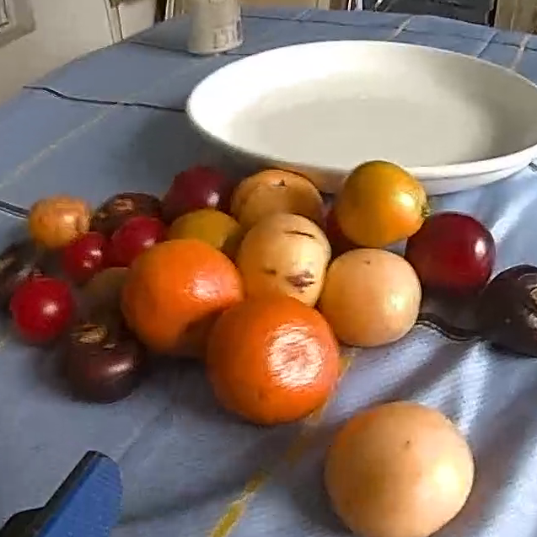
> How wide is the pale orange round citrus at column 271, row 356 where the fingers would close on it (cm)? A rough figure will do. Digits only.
4
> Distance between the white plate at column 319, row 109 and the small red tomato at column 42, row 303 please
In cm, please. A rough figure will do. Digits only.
26
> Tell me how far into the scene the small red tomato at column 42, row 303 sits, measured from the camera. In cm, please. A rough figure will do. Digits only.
21
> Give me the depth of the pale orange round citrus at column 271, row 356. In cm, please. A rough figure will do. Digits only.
16
